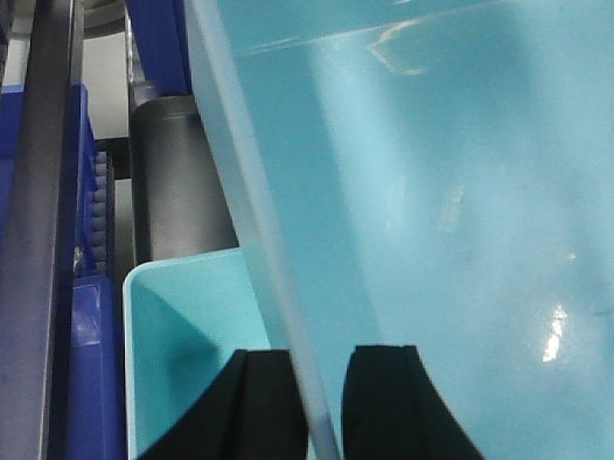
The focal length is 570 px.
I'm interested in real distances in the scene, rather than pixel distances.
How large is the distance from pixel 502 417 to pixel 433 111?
11.5 centimetres

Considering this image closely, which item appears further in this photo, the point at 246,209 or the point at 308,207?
the point at 308,207

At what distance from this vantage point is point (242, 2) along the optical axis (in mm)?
198

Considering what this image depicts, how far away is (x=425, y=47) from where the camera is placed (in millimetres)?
227

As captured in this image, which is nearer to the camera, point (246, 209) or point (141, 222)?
point (246, 209)

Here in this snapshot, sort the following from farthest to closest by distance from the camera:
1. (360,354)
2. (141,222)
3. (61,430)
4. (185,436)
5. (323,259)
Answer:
1. (141,222)
2. (61,430)
3. (323,259)
4. (360,354)
5. (185,436)

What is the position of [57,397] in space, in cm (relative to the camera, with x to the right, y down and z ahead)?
(-13.8, 9.3, 32.4)

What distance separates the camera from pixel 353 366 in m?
0.102

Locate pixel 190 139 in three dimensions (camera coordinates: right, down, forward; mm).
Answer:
(-97, -75, 479)

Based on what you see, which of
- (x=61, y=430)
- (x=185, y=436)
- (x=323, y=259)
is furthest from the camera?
(x=61, y=430)

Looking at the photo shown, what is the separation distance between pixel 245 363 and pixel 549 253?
15.6 cm

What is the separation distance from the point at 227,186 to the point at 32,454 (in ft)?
0.717

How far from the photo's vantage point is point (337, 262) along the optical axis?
206mm

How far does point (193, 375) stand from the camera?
438 millimetres

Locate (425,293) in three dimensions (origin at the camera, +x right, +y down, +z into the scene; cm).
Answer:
(4.3, 2.3, 21.0)

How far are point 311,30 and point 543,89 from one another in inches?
3.82

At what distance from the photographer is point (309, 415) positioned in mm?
99

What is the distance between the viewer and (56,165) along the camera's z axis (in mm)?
418

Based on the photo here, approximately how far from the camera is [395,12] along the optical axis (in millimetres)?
222

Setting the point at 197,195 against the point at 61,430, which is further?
the point at 197,195

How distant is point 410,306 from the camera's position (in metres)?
0.208

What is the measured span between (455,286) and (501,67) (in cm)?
9.1

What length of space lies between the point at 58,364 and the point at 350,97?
0.232m
